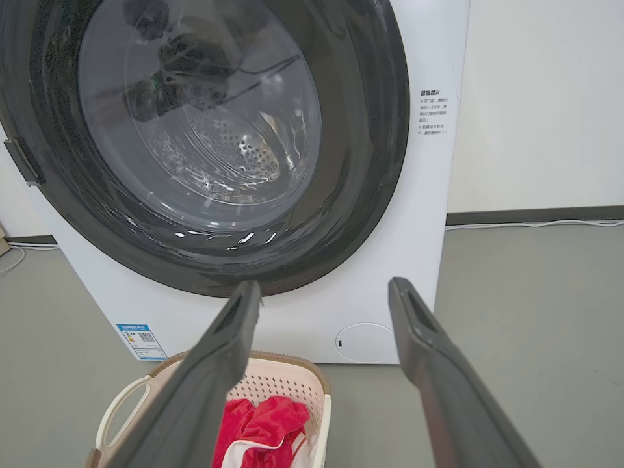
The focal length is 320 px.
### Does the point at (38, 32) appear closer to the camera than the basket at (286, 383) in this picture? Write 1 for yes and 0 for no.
1

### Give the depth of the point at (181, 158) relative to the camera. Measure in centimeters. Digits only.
43.0

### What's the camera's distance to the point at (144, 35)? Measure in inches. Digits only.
13.4

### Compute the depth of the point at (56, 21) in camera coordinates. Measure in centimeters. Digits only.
31.3

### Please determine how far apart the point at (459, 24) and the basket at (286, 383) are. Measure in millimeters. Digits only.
506

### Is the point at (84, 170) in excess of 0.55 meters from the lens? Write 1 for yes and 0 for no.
0

